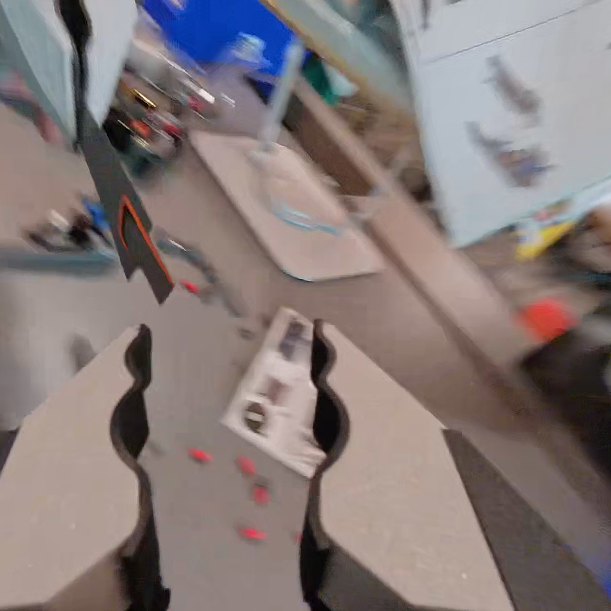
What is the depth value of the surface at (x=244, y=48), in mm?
I'd say 751 millimetres.
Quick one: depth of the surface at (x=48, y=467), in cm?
Roughly 7.2 centimetres.
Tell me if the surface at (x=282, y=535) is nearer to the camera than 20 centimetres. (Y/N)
N
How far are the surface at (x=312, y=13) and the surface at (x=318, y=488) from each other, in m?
Straight line: 0.453 metres.
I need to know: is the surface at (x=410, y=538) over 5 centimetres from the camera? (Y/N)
Y
